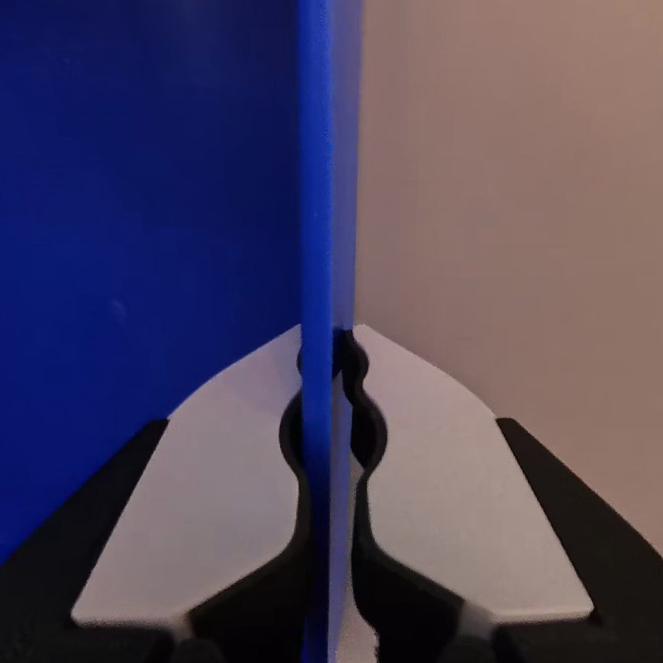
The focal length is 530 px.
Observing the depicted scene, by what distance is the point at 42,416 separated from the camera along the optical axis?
0.228 meters

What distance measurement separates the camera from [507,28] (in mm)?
153

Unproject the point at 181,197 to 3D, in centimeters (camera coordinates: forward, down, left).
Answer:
(18.6, -4.5, 5.2)

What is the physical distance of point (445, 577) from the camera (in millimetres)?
67

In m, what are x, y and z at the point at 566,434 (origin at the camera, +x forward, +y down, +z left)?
(0.186, 0.038, -0.085)

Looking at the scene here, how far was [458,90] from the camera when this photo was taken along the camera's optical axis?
0.526 ft

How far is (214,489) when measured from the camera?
81mm

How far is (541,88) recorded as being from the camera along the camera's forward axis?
0.510 feet

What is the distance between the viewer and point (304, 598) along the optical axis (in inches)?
3.00

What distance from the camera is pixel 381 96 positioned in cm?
16.5

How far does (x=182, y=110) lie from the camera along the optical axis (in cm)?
17.7

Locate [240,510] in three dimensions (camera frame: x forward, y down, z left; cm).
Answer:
(7.7, 2.7, 1.3)

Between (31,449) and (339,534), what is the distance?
0.164 m
